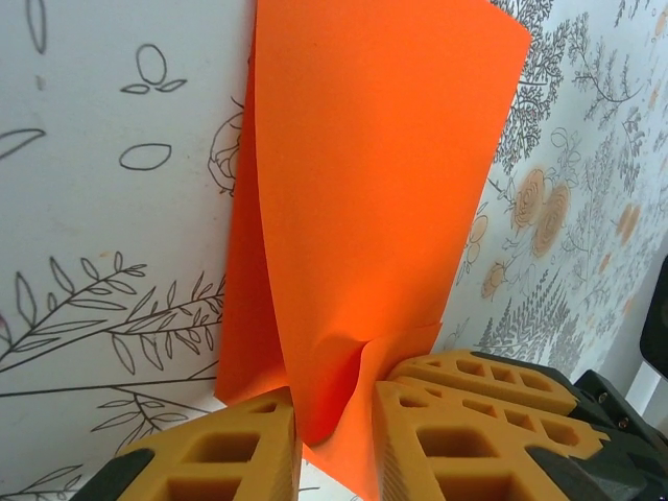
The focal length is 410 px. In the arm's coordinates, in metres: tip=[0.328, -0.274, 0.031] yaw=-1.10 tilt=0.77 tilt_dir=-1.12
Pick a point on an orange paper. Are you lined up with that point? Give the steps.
Orange paper: pixel (374, 119)
Where the gripper would land if lowered vertically: (299, 373)
Offset right in the image ≈ 0.030 m
Offset up in the image ≈ 0.057 m
Image right, in the arm's axes = (cos(yaw), sin(yaw)) = (cos(-1.10), sin(-1.10)) = (0.454, -0.891)
Image up, in the arm's axes = (-sin(yaw), cos(yaw)) = (0.891, 0.454)
Move = offset right * image right + offset up * image up = 0.030 * (0.454, -0.891) + 0.057 * (0.891, 0.454) = (0.064, -0.001) m
New position = tip + move = (0.328, -0.274) + (0.064, -0.001) = (0.392, -0.275) m
Distance to move = sqrt(0.064^2 + (-0.001)^2) = 0.064 m
Lined up (within 0.02 m)? 0.064 >= 0.02, so no
